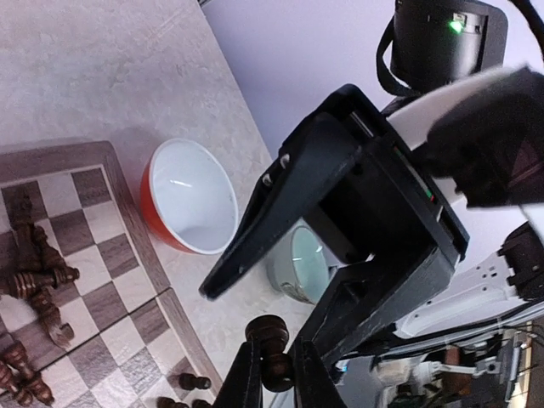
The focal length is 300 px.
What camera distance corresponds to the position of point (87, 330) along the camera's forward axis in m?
0.168

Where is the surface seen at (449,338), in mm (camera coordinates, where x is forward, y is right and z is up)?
(610, 440, -335)

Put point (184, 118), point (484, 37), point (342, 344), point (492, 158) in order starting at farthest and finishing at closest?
point (184, 118), point (484, 37), point (342, 344), point (492, 158)

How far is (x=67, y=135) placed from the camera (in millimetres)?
225

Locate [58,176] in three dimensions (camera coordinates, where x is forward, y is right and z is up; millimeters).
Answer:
(186, -162, 21)

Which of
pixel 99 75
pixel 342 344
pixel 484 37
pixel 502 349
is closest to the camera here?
pixel 342 344

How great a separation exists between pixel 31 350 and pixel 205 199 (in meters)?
0.230

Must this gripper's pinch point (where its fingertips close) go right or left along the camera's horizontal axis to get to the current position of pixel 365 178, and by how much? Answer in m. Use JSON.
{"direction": "right", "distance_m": 0.035}

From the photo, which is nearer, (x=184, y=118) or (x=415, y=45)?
(x=415, y=45)

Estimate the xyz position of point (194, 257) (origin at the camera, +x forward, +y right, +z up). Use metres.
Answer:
(0.323, -0.087, -0.059)

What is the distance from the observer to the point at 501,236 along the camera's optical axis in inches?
20.78

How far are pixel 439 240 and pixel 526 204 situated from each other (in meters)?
0.047

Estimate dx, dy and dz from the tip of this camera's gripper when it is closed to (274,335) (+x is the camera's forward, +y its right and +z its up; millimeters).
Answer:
(4, -1, 5)

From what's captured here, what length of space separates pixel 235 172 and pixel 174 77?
0.564ft

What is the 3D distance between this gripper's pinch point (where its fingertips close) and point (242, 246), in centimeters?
3.9

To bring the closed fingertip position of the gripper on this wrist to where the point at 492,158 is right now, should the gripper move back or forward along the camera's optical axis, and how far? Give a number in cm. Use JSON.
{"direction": "back", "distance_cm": 2.8}

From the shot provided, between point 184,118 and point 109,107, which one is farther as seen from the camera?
point 184,118

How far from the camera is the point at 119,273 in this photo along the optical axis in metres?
0.209

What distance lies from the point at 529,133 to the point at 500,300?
0.412m

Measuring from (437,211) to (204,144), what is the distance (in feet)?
1.146

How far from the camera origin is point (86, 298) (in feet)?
0.580

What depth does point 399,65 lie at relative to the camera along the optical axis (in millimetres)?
157

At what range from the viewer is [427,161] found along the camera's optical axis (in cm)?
11.4

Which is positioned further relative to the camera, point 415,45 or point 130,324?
point 130,324

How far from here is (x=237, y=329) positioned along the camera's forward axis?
1.117 ft

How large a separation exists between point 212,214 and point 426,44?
0.847 feet

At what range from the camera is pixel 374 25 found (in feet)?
1.683
